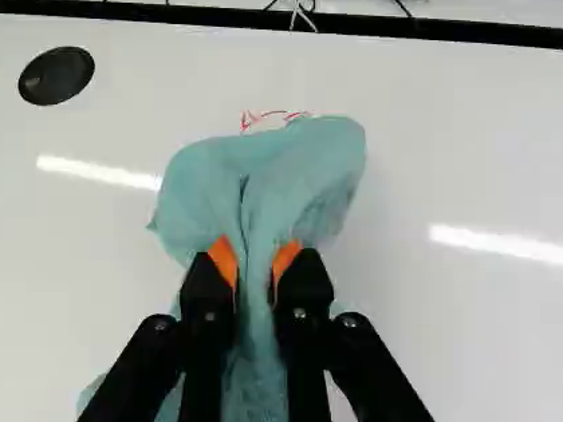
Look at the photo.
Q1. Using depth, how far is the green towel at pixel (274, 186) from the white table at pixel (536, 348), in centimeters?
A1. 23.1 centimeters

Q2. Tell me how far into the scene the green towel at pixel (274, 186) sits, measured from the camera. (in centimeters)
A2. 14.4 centimeters

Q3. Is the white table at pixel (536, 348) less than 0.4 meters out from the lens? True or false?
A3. True

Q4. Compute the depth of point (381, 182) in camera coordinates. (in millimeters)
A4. 290 millimeters

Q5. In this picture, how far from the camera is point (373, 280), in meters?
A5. 0.259 meters

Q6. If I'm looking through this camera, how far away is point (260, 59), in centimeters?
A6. 34.3 centimeters

